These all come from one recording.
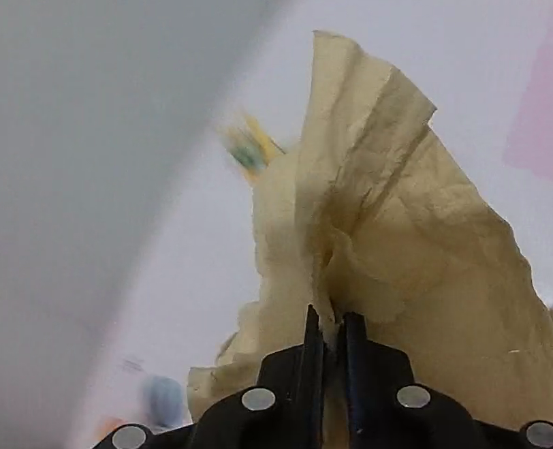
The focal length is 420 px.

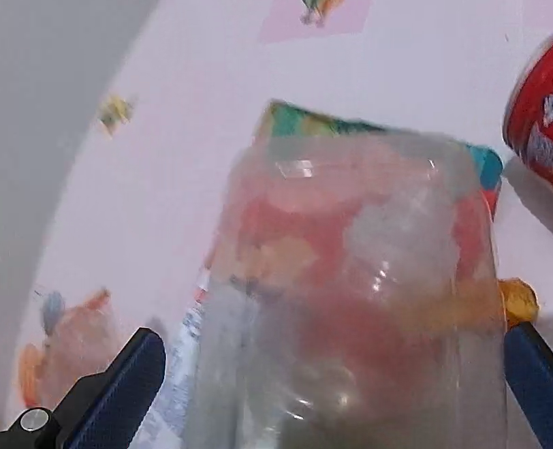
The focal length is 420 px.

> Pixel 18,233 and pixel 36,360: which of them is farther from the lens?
pixel 18,233
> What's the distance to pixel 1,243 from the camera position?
38.2 cm
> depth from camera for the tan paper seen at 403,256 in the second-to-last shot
12.4 cm
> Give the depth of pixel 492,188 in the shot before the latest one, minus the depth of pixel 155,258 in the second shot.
-4.0 cm
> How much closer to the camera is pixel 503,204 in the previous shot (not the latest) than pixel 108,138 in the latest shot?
15.0 cm
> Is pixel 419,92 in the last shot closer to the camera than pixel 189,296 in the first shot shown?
yep
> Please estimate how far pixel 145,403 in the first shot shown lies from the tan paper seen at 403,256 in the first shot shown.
28.1 cm
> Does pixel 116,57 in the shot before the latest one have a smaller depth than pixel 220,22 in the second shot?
yep
